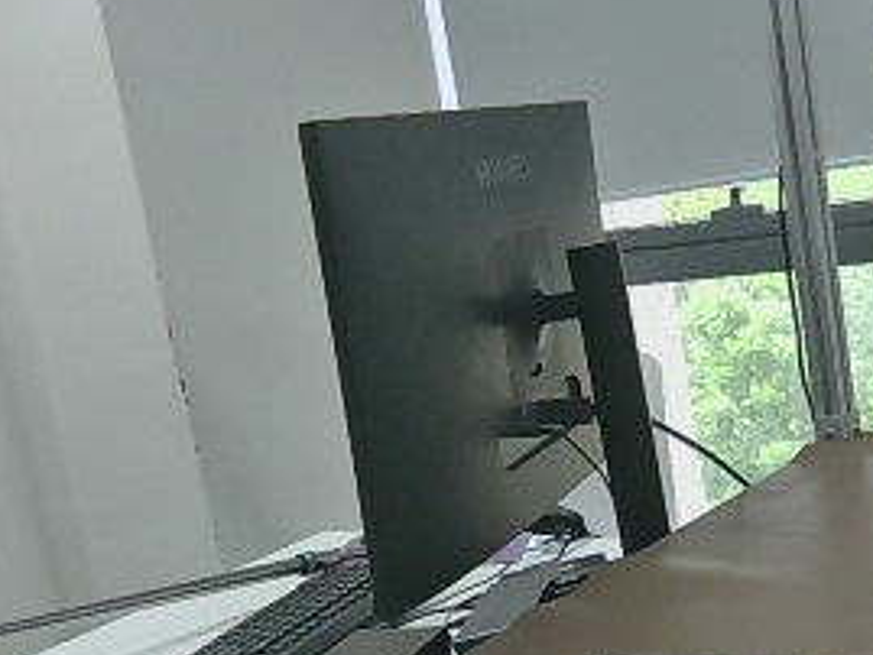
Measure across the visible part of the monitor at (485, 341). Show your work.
Real size ≈ 31.0 cm
Edge pixels: (449, 113), (516, 529)
Apparent size = √((516 − 449)² + (529 − 113)²) = 421 px
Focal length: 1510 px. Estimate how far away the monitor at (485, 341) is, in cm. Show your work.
Depth = focal length × real size ÷ apparent size = 1510 × 31.0 ÷ 421 = 111.2 cm
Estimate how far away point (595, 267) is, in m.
1.140
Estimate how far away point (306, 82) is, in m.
2.685
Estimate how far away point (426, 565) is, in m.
1.004
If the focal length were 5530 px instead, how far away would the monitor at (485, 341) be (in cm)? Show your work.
Depth = focal length × real size ÷ apparent size = 5530 × 31.0 ÷ 421 = 407.2 cm
